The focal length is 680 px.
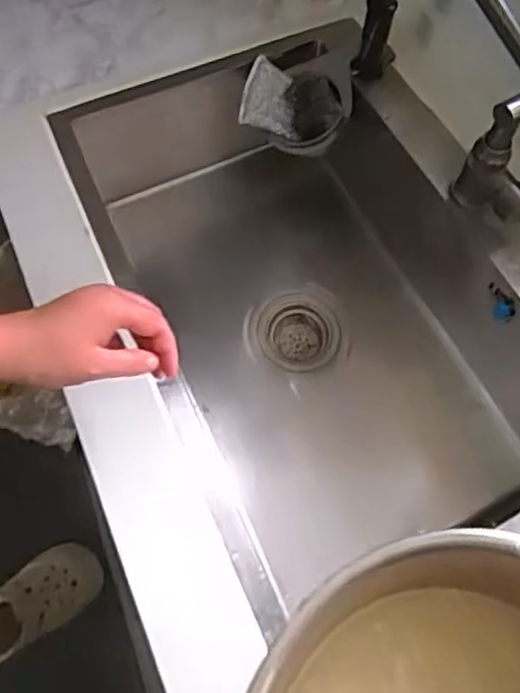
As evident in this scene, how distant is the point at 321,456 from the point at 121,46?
58.2 centimetres

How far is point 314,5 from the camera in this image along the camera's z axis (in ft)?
2.729

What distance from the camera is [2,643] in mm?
1232

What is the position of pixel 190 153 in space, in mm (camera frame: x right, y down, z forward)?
(-100, -275, 925)

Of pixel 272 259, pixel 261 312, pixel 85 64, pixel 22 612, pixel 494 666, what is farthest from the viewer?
pixel 22 612

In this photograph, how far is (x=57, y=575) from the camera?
1.290 meters

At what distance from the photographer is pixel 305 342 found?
37.66 inches

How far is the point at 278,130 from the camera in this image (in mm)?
836

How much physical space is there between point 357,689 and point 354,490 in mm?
339

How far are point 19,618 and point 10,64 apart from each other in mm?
902

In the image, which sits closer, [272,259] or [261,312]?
[261,312]

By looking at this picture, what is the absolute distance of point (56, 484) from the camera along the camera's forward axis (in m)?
1.402

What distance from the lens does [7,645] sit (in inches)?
48.54

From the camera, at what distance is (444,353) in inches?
34.00

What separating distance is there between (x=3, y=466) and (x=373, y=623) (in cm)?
100.5

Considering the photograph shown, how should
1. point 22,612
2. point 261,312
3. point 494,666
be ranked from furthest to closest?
point 22,612 > point 261,312 > point 494,666

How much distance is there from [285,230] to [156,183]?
25.1 centimetres

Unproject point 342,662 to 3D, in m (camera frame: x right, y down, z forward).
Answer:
(0.059, 0.215, 0.555)

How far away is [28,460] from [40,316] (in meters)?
0.967

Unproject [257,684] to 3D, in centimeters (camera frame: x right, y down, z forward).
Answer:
(-0.1, 19.7, 48.0)

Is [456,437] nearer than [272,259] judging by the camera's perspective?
Yes

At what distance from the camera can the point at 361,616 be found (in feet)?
1.847

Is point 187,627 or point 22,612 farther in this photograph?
point 22,612
